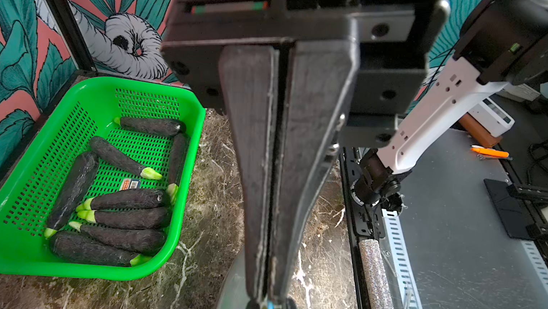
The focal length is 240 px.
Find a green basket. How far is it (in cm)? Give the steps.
Location: (9, 243)
Edges: (17, 165), (185, 200)
Size in pixels = √((185 - 17)² + (200 - 165)²) = 172 px
Real size ≈ 27.4 cm
Depth = focal length · real size / size in pixels = 240 · 27.4 / 172 = 38.2 cm
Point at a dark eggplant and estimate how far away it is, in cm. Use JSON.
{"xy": [86, 165], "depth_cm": 47.4}
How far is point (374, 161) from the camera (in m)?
0.466
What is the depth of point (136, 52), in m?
0.683
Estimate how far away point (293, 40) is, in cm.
7.5
